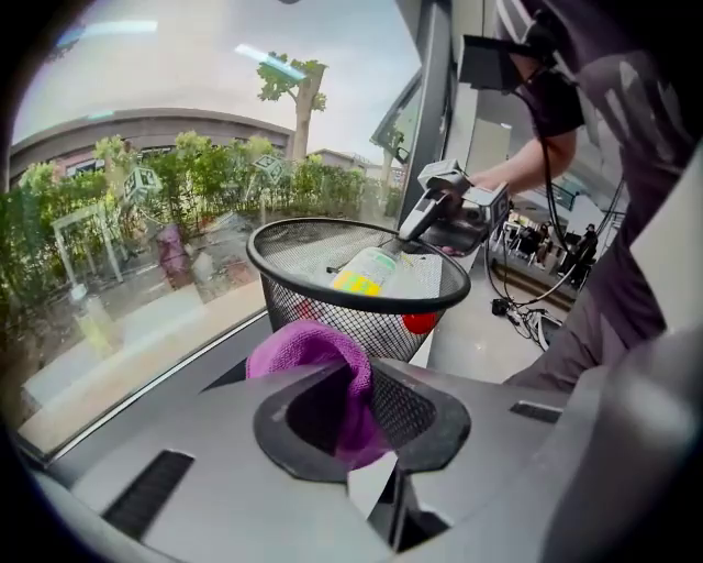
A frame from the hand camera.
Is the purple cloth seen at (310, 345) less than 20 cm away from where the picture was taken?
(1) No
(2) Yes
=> (2)
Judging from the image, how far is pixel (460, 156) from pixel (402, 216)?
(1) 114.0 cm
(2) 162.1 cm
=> (1)
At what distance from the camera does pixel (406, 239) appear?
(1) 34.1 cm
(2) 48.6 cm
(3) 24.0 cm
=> (3)
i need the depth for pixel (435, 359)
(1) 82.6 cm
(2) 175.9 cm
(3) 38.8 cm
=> (1)
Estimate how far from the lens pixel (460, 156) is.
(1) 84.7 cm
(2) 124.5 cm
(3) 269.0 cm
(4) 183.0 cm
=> (2)
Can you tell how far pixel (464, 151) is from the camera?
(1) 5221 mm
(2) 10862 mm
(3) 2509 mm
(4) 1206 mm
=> (4)
